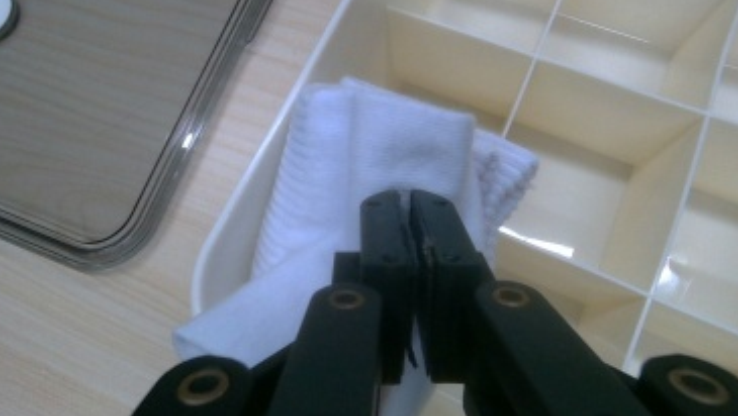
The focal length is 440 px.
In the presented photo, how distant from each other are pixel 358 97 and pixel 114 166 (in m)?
0.168

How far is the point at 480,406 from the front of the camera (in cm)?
7.0

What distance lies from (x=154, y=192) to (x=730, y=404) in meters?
0.209

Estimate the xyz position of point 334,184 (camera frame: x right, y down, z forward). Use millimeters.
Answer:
(-7, -5, 96)

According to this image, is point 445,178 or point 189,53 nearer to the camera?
point 445,178

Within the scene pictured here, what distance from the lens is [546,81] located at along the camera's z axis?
16.0 centimetres

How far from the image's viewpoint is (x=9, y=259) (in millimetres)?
206

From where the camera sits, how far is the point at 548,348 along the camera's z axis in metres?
0.059

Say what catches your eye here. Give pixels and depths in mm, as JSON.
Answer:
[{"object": "divided bin", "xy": [641, 108], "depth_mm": 150}, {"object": "white cloth", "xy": [381, 158], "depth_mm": 93}]

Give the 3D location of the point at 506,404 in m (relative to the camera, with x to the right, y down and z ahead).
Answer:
(0.019, 0.027, 0.062)

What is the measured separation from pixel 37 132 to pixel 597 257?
0.271m

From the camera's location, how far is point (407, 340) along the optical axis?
0.263ft

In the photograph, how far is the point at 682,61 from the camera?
0.596ft

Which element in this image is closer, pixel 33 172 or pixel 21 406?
pixel 21 406

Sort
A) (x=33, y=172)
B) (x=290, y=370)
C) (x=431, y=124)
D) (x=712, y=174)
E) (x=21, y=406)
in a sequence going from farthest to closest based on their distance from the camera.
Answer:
1. (x=33, y=172)
2. (x=21, y=406)
3. (x=712, y=174)
4. (x=431, y=124)
5. (x=290, y=370)

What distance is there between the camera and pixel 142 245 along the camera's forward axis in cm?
19.7

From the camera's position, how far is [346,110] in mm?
94

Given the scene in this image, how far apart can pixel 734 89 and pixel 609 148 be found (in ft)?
0.219
